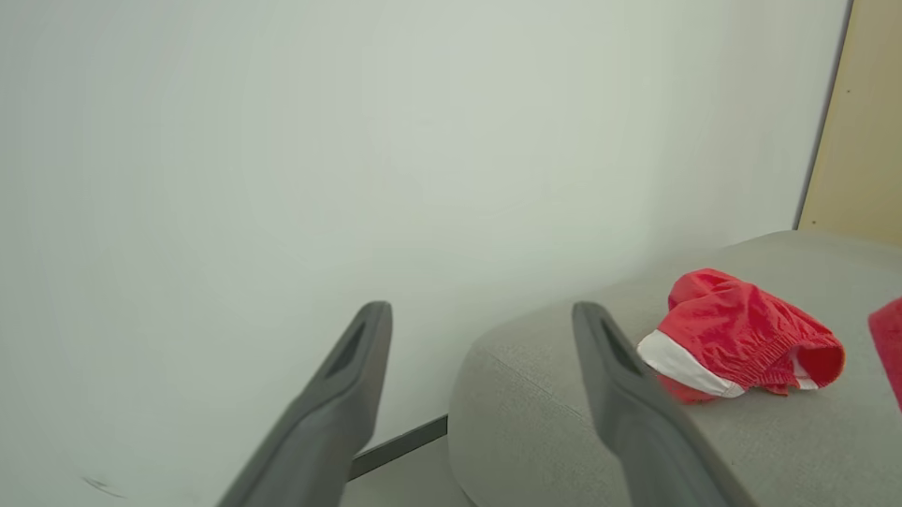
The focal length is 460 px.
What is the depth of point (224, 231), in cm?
59.2
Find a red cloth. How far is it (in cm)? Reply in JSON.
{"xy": [748, 336], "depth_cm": 42.4}
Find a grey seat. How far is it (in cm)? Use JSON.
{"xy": [814, 446], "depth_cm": 39.8}
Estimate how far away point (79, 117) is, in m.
0.472
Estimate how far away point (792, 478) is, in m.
0.371
